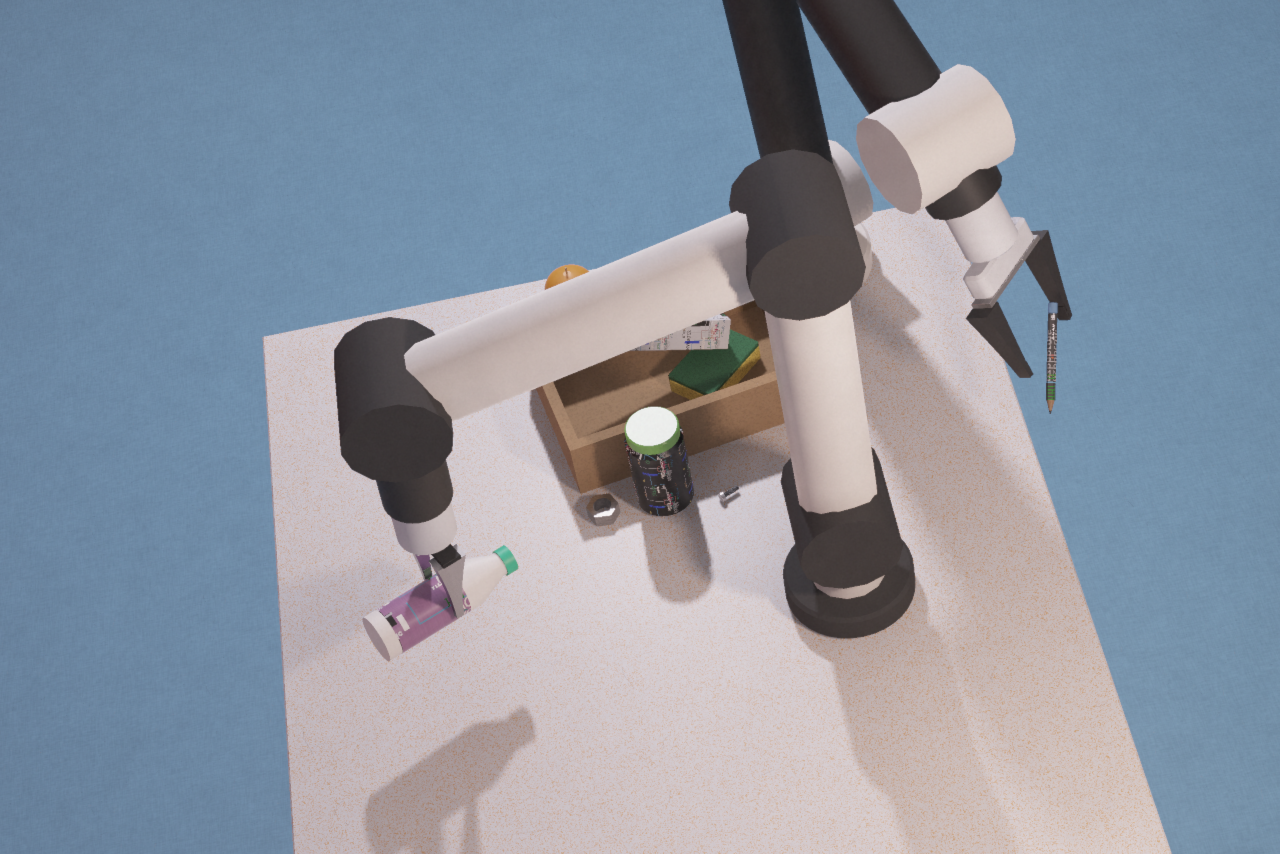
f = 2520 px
How far away from the viewer does the pencil at pixel (1051, 354) sit? Use meters. 2.62
what is distance of the sponge at pixel (714, 367) to the camera
Use meters. 2.92
quick q: pixel (1181, 224) farther from cam than pixel (696, 345)? yes
How far off is pixel (277, 272) from the nut at pixel (603, 503)? Use meters. 1.74
